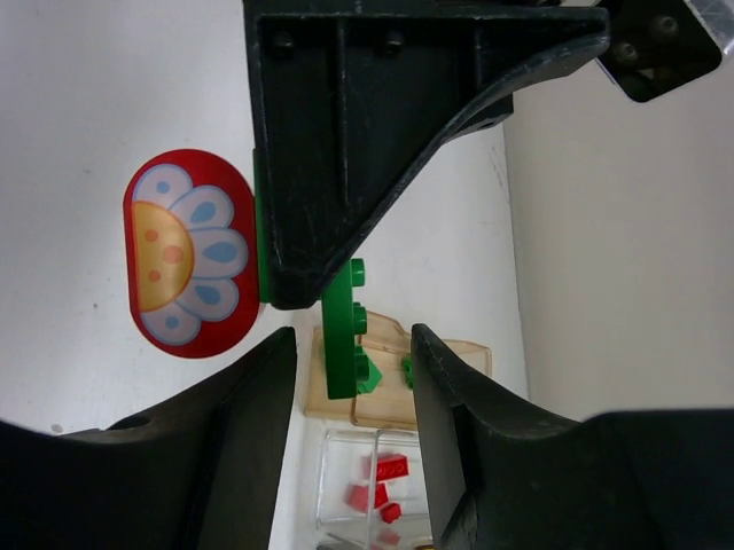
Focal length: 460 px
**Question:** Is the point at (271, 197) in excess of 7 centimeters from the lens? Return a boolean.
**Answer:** True

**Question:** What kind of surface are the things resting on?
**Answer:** A plain white surface.

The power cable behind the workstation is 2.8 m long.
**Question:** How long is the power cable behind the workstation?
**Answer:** 2.8 m

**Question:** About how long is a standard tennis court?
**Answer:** About 23.8 metres

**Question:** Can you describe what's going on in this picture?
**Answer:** Black gripper parts frame a green toy brick and a red piece with a flower design, with a tan tray and a clear container of red bricks on a white surface.

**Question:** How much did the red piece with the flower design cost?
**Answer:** The photo can't tell me that.

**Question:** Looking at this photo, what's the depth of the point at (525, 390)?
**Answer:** 56.7 centimeters.

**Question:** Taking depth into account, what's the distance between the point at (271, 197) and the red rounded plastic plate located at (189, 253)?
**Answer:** 3.0 centimeters.

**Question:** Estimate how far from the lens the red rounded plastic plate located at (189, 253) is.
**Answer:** 13.4 centimeters.

